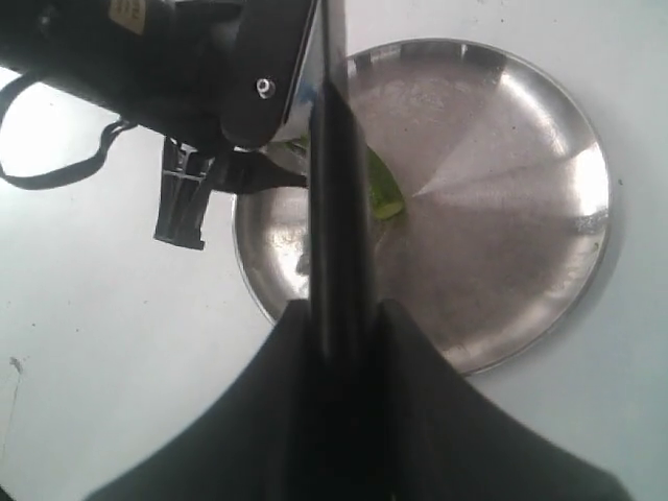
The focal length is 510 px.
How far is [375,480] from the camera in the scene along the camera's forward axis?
0.311 feet

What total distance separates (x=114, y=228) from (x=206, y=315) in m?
0.133

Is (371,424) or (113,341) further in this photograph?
(113,341)

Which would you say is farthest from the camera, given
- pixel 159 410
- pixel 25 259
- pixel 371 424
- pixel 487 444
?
pixel 25 259

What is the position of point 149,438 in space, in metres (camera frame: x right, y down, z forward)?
(-0.129, 0.150, 0.366)

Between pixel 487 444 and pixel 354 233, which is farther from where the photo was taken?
pixel 354 233

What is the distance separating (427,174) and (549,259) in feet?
0.364

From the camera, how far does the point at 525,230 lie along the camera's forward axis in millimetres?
370

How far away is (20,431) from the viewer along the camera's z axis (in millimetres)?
392

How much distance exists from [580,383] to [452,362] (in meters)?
0.077

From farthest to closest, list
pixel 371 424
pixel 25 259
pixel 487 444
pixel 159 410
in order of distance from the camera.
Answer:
pixel 25 259, pixel 159 410, pixel 371 424, pixel 487 444

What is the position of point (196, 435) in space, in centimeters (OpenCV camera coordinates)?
(-2.0, 3.1, 7.6)

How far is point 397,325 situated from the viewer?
0.367ft

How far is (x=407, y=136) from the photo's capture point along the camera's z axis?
42.7 cm

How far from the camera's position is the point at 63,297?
0.440 metres

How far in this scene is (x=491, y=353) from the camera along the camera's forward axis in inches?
13.26

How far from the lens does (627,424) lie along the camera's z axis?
0.306 metres

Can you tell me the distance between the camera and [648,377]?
315 mm

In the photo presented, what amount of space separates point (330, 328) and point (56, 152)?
1.673 feet

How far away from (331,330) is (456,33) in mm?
438

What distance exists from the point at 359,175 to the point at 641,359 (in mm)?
291

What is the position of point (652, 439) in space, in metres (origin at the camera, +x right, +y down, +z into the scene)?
(0.185, 0.124, 0.300)
